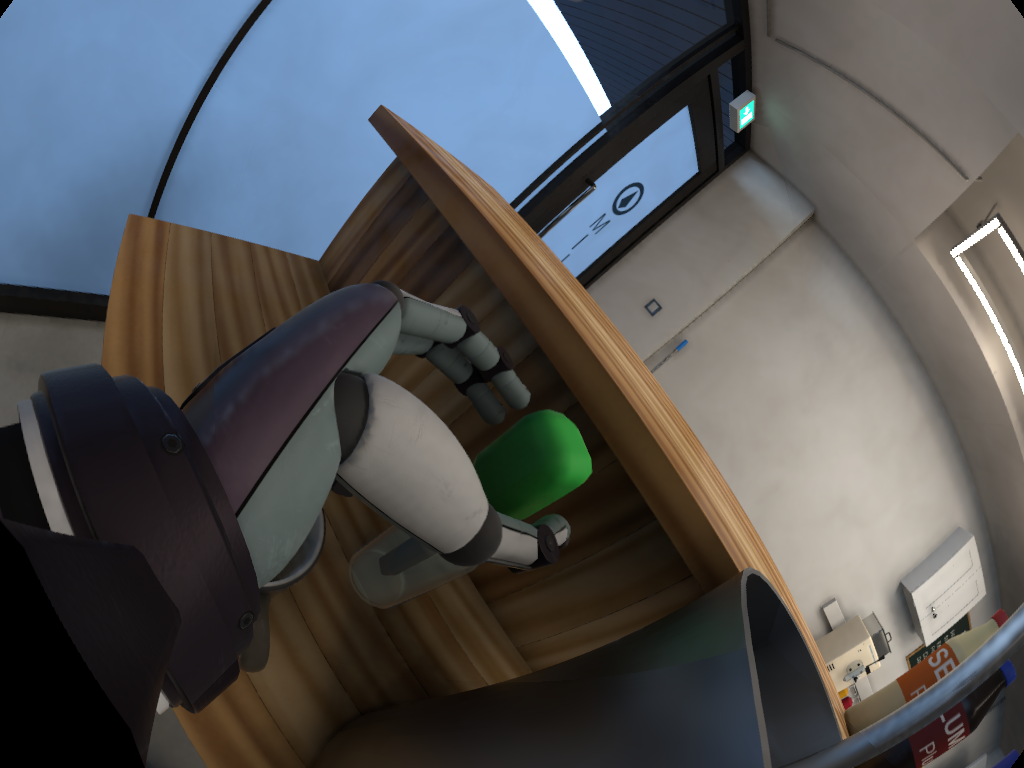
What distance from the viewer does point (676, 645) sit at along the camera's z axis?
8.2cm

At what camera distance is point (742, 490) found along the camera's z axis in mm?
2023

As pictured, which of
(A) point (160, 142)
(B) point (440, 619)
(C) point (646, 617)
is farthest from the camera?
(A) point (160, 142)

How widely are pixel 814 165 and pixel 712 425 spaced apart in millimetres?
1711

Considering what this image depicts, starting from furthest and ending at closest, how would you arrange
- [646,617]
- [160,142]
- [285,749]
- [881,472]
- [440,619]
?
[881,472]
[160,142]
[440,619]
[646,617]
[285,749]

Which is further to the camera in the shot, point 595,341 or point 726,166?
point 726,166

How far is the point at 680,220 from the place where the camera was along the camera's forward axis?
2.133m

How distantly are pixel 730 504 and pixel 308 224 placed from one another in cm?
127.9

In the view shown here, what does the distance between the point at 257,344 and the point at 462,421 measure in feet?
0.911

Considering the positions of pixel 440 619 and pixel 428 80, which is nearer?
pixel 440 619

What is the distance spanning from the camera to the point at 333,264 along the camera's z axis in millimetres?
466

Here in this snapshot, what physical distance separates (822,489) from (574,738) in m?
2.617

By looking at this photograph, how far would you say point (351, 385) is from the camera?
80mm

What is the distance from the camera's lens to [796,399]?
73.88 inches

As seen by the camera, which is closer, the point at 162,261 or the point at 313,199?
the point at 162,261

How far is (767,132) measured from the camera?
1.539m

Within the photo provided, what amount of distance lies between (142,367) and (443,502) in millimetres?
298

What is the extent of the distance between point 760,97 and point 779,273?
1103mm

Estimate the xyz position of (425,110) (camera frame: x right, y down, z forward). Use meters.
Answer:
(-0.257, -0.813, 0.904)

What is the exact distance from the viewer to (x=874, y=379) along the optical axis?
159.7 cm

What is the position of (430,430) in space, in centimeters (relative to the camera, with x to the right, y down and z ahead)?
(-1.9, 1.1, 8.9)

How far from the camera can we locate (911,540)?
134.1 centimetres

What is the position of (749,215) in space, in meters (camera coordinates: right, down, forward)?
(1.499, -1.064, 1.906)
